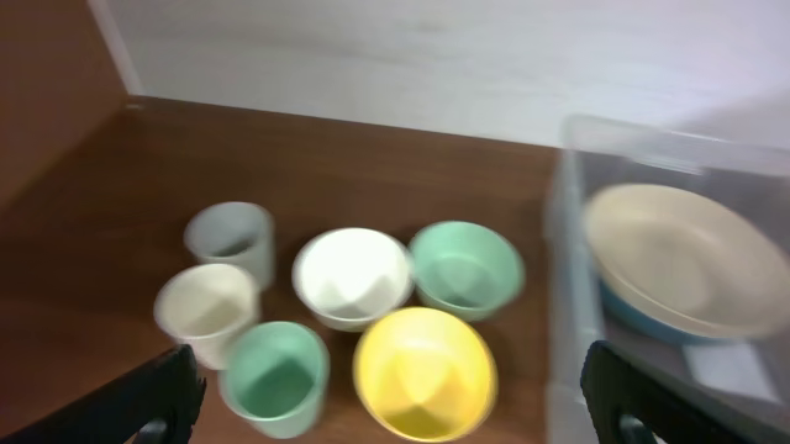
Relative to the gripper, how far over to the left or right is the yellow bowl located at (424, 361)?
(a) right: 0.03 meters
(b) left: 0.03 meters
(a)
How far is the teal bowl located at (470, 279) from my fingertips?
(a) 0.39 meters
(b) 0.79 meters
(a)
How much does the wrist need to advance for the fingertips to be even with the yellow bowl located at (424, 361)?
(a) 0.13 meters
(b) 0.22 meters
(c) 0.08 meters
(d) 0.04 meters
(b)
